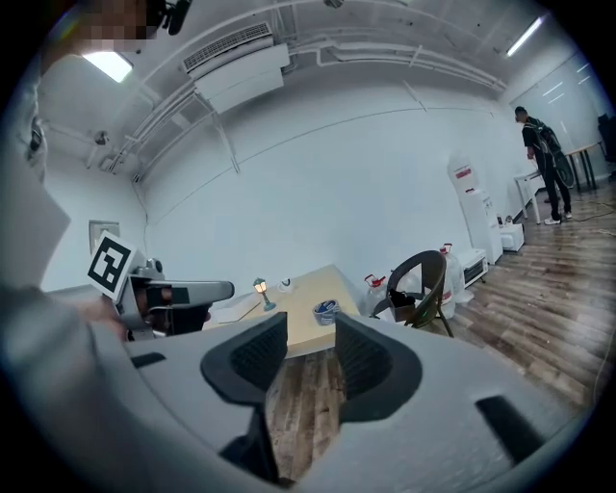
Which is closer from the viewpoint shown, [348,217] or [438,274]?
[438,274]

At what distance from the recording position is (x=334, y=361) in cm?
103.8

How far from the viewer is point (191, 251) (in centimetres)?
150.3

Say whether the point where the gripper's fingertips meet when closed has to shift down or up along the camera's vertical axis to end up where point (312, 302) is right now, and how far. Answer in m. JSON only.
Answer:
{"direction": "down", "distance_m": 0.228}

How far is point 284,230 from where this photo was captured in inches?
55.29

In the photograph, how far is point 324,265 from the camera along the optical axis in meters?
1.376

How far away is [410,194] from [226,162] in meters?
2.100

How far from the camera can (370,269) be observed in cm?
133.7

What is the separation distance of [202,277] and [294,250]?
46.89 inches

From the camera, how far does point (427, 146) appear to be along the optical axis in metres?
1.271

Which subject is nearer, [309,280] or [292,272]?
[309,280]

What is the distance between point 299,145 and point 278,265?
128.4 cm

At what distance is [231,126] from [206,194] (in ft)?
3.158

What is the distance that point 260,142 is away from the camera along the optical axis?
142.6 cm

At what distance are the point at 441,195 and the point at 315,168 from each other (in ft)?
4.778

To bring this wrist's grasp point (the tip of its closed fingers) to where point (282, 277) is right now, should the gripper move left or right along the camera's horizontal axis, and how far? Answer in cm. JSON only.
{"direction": "left", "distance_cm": 26.6}

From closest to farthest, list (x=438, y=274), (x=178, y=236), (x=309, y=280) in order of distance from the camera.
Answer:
(x=438, y=274) → (x=309, y=280) → (x=178, y=236)

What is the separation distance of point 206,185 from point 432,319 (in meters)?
2.423

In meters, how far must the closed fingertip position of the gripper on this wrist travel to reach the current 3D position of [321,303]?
0.438

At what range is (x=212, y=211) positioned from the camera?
4.831 ft

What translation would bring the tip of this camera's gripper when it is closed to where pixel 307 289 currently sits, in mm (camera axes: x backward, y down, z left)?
(-777, 237, 8)

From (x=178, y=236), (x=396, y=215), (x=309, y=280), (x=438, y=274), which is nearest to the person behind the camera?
(x=438, y=274)

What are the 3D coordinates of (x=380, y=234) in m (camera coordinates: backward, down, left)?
(-1.330, -0.084, -0.690)

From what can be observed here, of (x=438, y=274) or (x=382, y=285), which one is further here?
(x=382, y=285)

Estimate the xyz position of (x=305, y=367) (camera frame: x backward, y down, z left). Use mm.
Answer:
(-1071, 1119, 39)

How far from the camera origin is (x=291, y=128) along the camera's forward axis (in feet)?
4.583

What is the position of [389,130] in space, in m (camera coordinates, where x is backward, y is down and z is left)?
(-1.309, -1.310, -0.923)
